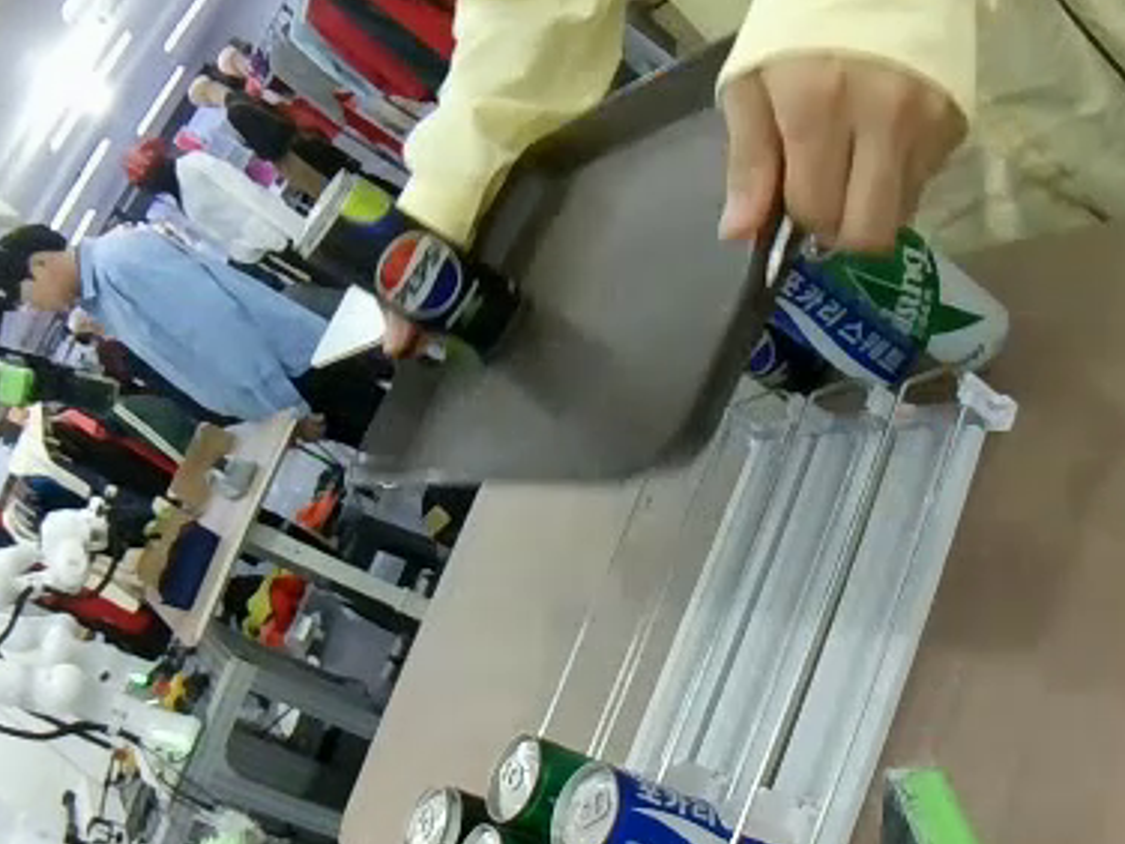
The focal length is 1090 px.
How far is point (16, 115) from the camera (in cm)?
358.2
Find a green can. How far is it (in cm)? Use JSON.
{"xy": [531, 773], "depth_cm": 57.0}
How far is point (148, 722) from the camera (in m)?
2.342
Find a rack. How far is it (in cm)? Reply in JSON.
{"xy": [752, 630], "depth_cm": 69.6}
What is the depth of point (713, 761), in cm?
67.0
